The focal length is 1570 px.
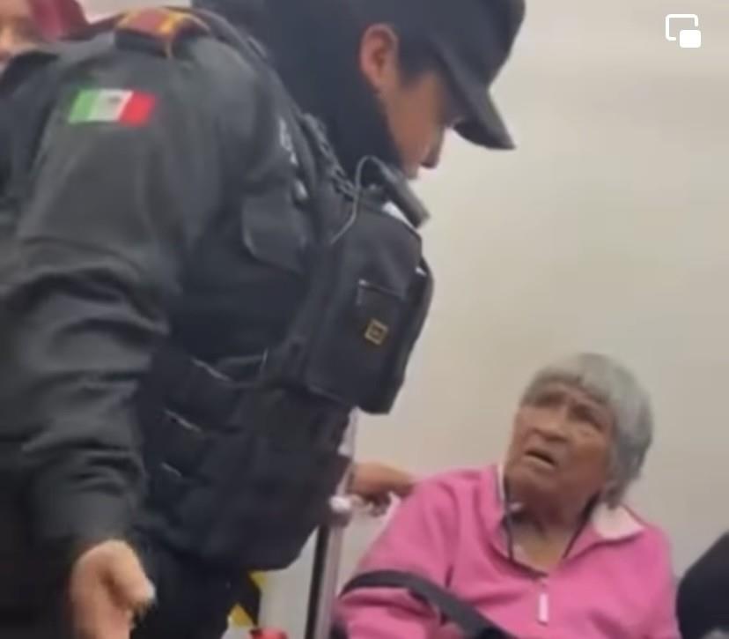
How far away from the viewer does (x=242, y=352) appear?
962mm

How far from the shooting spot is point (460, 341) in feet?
5.30

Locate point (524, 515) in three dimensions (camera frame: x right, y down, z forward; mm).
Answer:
(156, 191, 1534)

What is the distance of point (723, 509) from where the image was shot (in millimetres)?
1660

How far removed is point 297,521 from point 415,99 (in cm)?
30

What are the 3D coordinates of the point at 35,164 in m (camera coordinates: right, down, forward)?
(-0.18, -0.08, 0.86)

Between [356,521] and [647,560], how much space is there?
285mm

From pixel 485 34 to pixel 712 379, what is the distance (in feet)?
2.22

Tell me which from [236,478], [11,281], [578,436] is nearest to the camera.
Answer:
[11,281]

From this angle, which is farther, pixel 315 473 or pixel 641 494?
pixel 641 494

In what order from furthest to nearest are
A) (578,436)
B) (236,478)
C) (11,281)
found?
(578,436) → (236,478) → (11,281)

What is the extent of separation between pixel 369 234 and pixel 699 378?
745 mm

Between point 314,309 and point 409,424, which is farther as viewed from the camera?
point 409,424

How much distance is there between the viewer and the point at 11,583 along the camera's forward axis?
2.76 ft

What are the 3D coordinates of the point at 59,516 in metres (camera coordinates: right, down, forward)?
(-0.15, 0.10, 0.76)

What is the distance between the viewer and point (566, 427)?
5.09 feet

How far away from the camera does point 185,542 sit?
96cm

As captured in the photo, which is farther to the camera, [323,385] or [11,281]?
[323,385]

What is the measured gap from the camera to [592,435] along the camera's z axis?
1.56 metres

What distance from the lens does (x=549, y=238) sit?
5.43 feet

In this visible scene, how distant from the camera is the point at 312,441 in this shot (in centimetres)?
101

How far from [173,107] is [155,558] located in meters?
0.27

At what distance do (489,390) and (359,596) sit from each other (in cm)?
31
